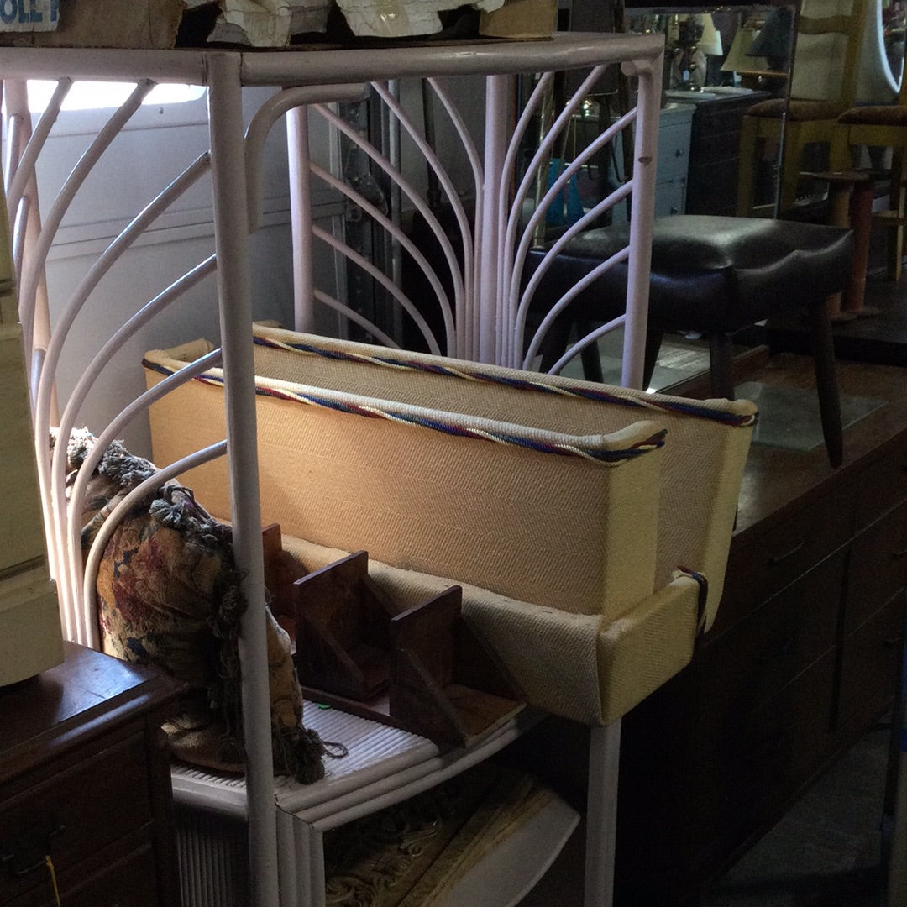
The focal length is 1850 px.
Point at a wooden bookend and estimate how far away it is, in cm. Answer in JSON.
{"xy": [446, 675], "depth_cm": 176.2}
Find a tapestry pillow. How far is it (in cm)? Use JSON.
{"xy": [187, 614], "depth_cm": 155.3}
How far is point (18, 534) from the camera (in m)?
1.42
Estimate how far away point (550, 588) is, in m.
1.75
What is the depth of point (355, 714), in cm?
171.8
